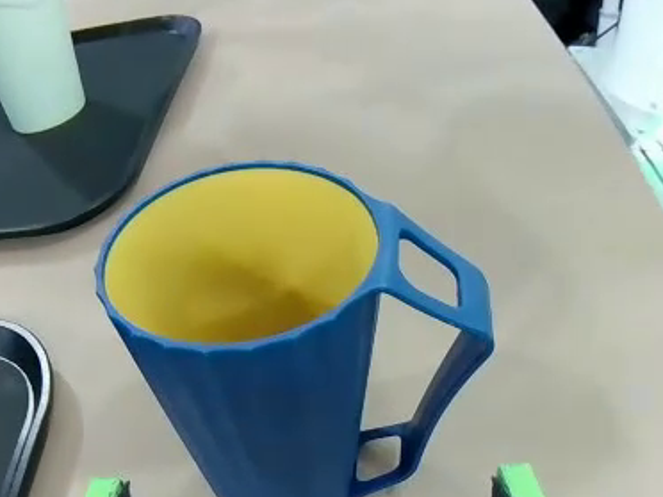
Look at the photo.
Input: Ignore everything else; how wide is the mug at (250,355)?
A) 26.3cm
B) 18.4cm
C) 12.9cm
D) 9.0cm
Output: D
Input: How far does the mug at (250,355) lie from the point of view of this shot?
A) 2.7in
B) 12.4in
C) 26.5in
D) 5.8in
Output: D
